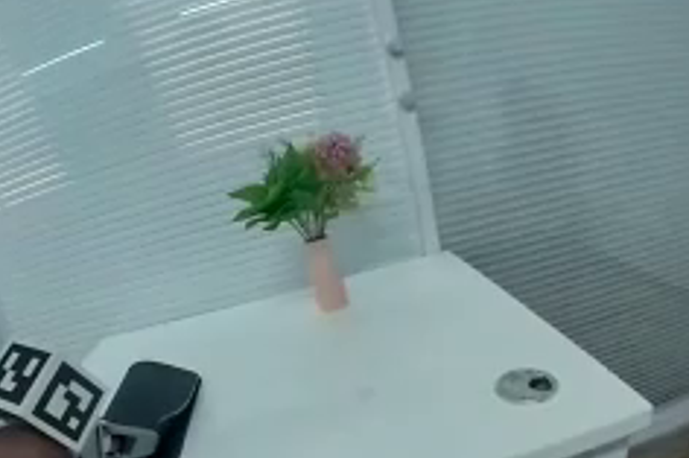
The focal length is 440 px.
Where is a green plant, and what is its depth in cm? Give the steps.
Location: (322, 179)
Endpoints: (264, 228), (353, 140)
Size in the image = √((353 - 264)² + (228 - 140)²) = 125 px
Physical size ≈ 21.1 cm
Distance = focal length × physical size / size in the image = 440 × 21.1 / 125 = 74.3 cm
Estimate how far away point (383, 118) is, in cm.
86.7
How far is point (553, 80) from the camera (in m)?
0.837
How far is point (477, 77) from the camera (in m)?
0.842
